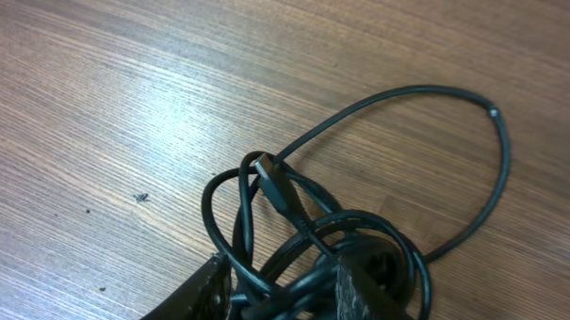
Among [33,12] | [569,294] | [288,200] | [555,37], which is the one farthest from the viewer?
[33,12]

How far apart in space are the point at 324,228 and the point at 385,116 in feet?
0.323

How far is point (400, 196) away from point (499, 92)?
11.1cm

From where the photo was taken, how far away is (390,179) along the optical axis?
22.6 cm

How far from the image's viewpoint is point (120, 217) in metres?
0.230

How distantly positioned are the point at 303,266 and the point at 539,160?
191mm

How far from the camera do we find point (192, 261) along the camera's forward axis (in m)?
0.224

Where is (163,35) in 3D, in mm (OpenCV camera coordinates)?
(-98, -101, 247)

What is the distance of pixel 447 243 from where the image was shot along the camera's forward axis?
0.217 m

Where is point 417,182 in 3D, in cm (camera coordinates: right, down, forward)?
(9.8, 1.6, 22.5)

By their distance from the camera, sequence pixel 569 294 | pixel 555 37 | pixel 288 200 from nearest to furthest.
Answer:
pixel 288 200 → pixel 569 294 → pixel 555 37

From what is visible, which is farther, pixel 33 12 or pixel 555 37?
pixel 33 12

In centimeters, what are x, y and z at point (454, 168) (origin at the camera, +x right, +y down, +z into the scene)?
(12.6, 0.6, 22.5)

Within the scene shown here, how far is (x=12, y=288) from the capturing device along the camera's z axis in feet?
0.747

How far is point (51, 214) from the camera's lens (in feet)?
0.765

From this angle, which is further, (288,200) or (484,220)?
(484,220)

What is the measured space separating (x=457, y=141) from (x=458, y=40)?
8.0 cm

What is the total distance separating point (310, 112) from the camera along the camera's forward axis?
0.234 m

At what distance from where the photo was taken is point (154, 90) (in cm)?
24.2

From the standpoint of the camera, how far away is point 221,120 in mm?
236

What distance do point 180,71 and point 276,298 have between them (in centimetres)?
18.7

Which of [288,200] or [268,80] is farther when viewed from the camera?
[268,80]

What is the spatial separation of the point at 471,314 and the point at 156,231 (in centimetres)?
23.6
